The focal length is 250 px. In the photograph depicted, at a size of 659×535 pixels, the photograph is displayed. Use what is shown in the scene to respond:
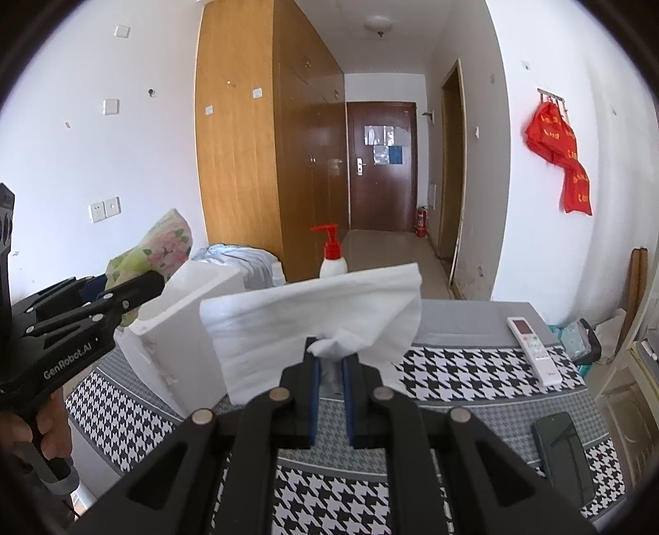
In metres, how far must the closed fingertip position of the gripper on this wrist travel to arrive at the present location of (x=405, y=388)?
0.254

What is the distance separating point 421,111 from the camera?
289.0 centimetres

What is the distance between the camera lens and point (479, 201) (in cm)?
140.8

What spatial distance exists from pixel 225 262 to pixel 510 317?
1412 millimetres

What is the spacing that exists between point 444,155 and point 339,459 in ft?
9.126

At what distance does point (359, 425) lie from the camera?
0.213 feet

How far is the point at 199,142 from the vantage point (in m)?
1.311

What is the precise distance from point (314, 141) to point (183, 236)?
2102 millimetres

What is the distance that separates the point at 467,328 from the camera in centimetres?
43.4

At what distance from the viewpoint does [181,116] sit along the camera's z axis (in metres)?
1.117

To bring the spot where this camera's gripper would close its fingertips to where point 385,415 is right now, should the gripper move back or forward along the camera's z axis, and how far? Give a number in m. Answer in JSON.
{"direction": "back", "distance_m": 0.061}

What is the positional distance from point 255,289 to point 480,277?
4.536 feet

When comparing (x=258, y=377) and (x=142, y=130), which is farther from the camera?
(x=142, y=130)

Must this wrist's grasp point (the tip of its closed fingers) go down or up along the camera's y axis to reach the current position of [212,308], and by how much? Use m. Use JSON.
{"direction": "up", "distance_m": 0.022}

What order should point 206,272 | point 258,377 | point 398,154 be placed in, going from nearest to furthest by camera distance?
point 258,377
point 206,272
point 398,154

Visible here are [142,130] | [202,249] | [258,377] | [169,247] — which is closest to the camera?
[258,377]

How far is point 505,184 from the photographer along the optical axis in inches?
39.92

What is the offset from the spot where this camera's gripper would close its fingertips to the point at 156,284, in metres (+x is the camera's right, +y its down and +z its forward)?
(-0.121, -0.033, 0.015)

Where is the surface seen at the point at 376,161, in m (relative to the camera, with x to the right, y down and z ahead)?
(0.686, -1.751, 3.382)

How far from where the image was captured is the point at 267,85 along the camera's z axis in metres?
1.088

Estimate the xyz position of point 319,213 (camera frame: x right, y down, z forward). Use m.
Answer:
(-0.096, -0.605, 2.236)

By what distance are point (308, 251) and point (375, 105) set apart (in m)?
2.642

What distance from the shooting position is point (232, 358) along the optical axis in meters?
0.120

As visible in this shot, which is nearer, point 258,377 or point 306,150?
point 258,377

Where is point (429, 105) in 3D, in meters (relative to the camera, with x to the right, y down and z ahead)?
(1.371, -2.404, 2.673)

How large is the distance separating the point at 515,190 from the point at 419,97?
288.9 centimetres

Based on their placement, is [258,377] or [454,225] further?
[454,225]
